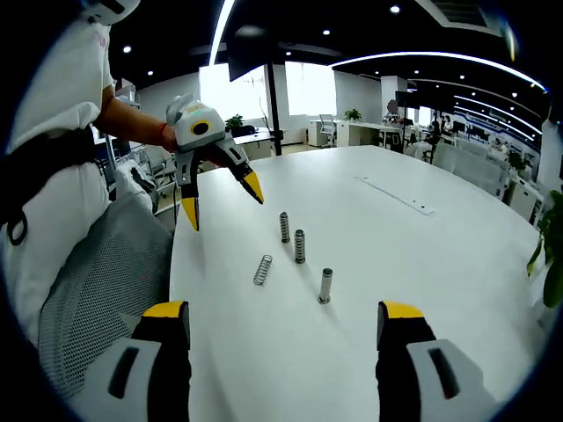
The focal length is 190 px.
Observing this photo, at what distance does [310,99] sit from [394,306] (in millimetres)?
5563

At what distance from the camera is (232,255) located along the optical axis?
0.317 meters

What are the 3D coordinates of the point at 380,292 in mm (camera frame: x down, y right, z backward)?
(104, 135, -222)

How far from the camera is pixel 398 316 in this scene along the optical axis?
0.078 meters

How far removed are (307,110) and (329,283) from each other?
17.678ft

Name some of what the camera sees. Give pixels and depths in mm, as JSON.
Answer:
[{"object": "loose spring", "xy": [263, 268], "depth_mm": 277}, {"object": "white power strip", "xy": [397, 195], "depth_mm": 464}]

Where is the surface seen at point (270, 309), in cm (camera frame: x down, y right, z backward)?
(11.8, -1.8, -22.2)

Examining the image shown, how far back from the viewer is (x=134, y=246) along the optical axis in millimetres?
258

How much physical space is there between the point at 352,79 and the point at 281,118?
2.837 metres

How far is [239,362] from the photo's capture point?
0.516 feet

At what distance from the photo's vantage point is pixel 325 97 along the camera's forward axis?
4.502m

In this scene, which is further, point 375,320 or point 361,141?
point 361,141

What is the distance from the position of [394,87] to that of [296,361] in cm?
633.1

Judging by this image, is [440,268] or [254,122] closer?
[440,268]

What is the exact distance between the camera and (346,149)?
1.019m

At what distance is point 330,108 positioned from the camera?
4704 millimetres

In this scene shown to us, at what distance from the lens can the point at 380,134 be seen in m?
3.435

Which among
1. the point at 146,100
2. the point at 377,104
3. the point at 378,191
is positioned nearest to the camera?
the point at 378,191
